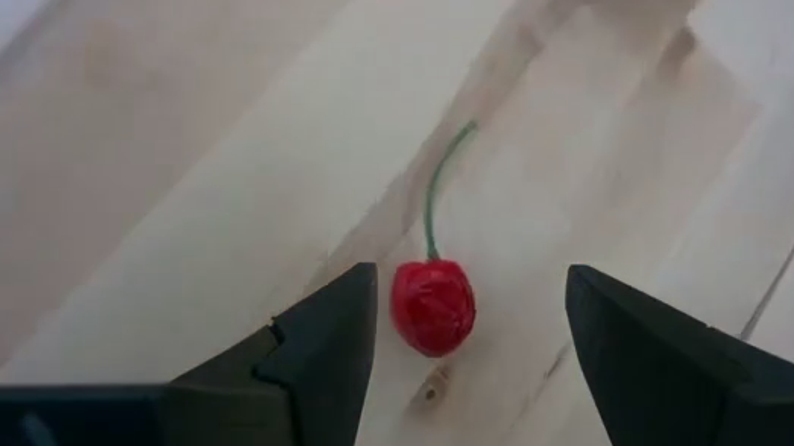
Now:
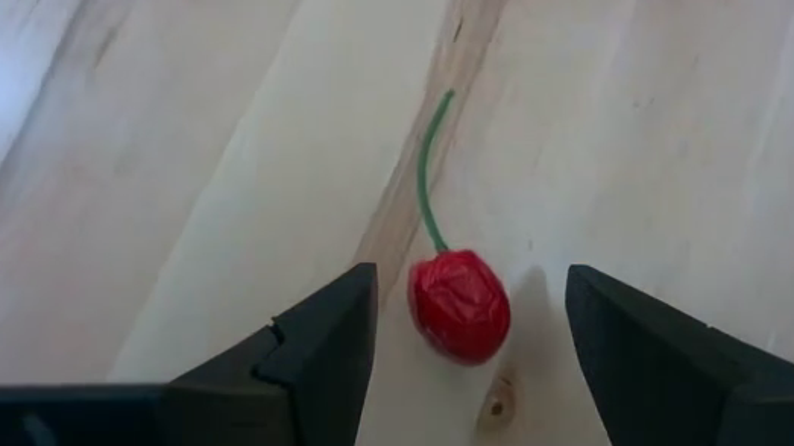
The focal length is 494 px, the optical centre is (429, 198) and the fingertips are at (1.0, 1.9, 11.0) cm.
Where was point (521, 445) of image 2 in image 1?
[451, 426]
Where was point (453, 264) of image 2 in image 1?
[440, 273]
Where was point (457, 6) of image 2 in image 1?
[495, 47]
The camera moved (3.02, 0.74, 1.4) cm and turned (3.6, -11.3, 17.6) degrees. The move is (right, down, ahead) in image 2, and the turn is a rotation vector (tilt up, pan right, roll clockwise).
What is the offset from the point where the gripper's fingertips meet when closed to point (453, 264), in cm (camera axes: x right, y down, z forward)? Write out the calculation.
In image 1: (440, 273)
Lens distortion: small
Corrected for the turn = (440, 273) rotated by (-3.6, 11.3, -17.6) degrees = (567, 285)
Shift in x = 567 - 453 = 114 px
Pixels from centre = 567 - 429 = 138 px
Depth = (focal length * move right - pixels from centre * move ahead) / shift = (494 * 3.02 - 138 * 1.4) / 114 = (1491.88 - 193.2) / 114 = 1298.68 / 114 = 11.4 cm
Right of the camera = (x - centre x) * depth / focal length = (453 - 429) * 11.4 / 494 = 0.6 cm
Down from the camera = (y - centre y) * depth / focal length = (264 - 198) * 11.4 / 494 = 1.5 cm
From the fingertips = (right, down, depth) - fingertips = (0.6, 1.5, 11.4) - (1.0, 1.9, 11.0) = (-0.4, -0.4, 0.4) cm
If I closed now, would that point be between the fingertips? maybe
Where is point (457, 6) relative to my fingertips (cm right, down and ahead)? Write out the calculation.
In image 1: (495, 47)
Lens distortion: small
Corrected for the turn = (495, 47) rotated by (-3.6, 11.3, -17.6) degrees = (548, 47)
Shift in x = 548 - 457 = 91 px
Pixels from centre = 548 - 429 = 119 px
Depth = (focal length * move right - pixels from centre * move ahead) / shift = (494 * 3.02 - 119 * 1.4) / 91 = (1491.88 - 166.6) / 91 = 1325.28 / 91 = 14.6 cm
Right of the camera = (x - centre x) * depth / focal length = (457 - 429) * 14.6 / 494 = 0.8 cm
Down from the camera = (y - centre y) * depth / focal length = (6 - 198) * 14.6 / 494 = -5.7 cm
From the fingertips = (right, down, depth) - fingertips = (0.8, -5.7, 14.6) - (1.0, 1.9, 11.0) = (-0.2, -7.6, 3.6) cm
If I closed now, would that point be between the fingertips? no
